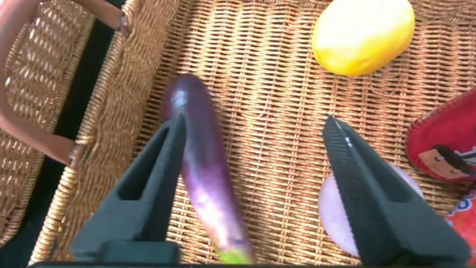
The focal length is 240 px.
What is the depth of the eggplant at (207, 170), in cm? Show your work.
Real span ≈ 3.5 cm
Edges: (183, 177), (226, 165)
Span in the image = sqrt((226 - 183)^2 + (177 - 165)^2) = 45 px
Distance from the camera = focal length * real span / span in the image = 240 * 3.5 / 45 = 18.7 cm
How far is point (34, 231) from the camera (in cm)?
22.0
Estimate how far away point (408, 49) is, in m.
0.226
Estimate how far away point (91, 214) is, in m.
0.181
